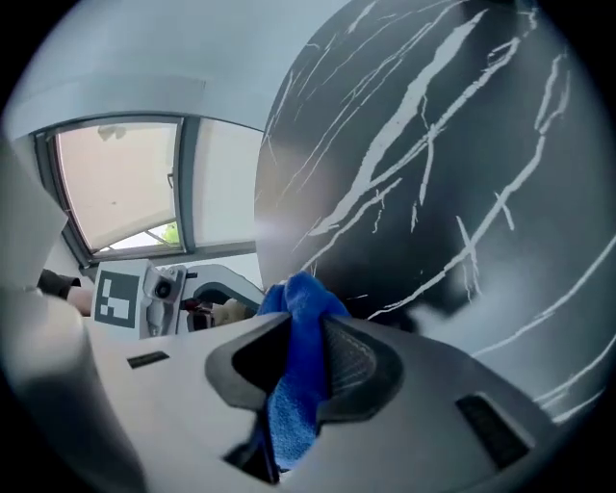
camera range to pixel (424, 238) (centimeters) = 8
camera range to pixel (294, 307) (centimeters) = 10
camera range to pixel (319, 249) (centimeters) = 16
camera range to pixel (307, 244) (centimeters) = 17
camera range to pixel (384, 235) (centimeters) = 10
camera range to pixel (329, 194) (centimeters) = 14
